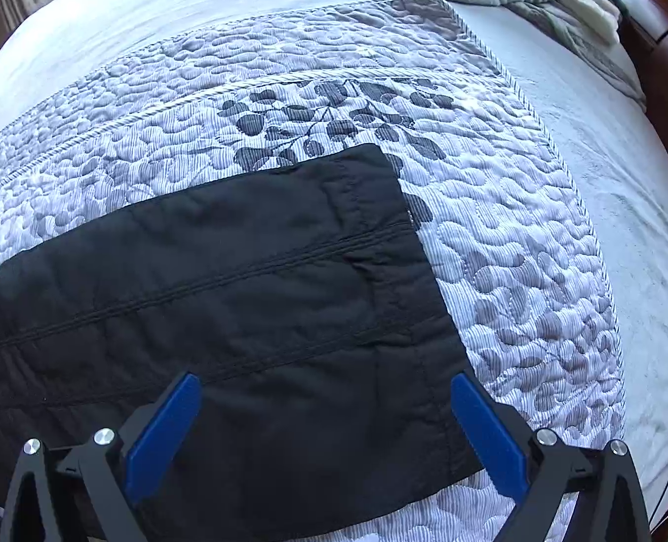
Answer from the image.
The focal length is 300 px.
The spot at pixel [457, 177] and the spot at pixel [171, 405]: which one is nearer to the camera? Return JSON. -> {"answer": "spot at pixel [171, 405]"}
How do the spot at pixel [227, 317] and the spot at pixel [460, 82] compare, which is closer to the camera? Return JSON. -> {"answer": "spot at pixel [227, 317]"}
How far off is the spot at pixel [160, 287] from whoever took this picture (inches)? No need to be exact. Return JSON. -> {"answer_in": 5}
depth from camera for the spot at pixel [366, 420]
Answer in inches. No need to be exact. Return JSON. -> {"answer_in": 5}
